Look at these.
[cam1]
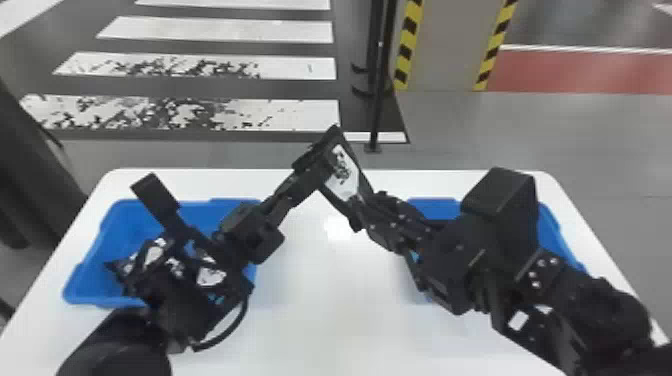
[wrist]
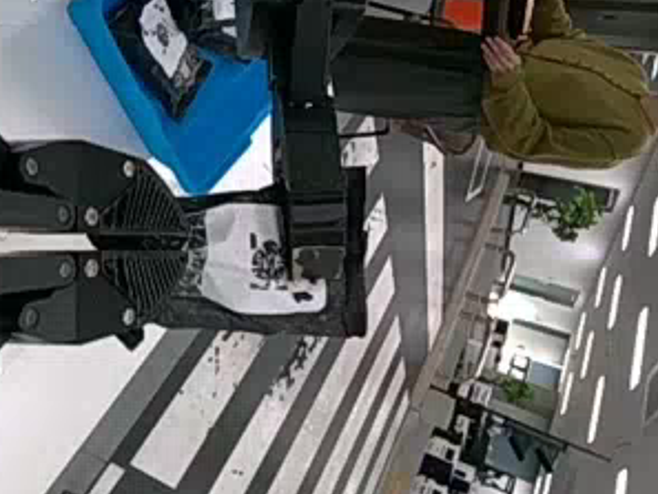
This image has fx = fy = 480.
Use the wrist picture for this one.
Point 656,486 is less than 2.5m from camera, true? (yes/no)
no
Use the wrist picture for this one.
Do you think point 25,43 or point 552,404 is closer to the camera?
Pretty sure it's point 25,43.
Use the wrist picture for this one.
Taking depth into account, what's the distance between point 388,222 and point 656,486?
I'd say 3.74m.
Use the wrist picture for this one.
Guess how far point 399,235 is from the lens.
Looks like 4.15m.
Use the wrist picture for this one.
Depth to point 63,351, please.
Depth: 0.53m.
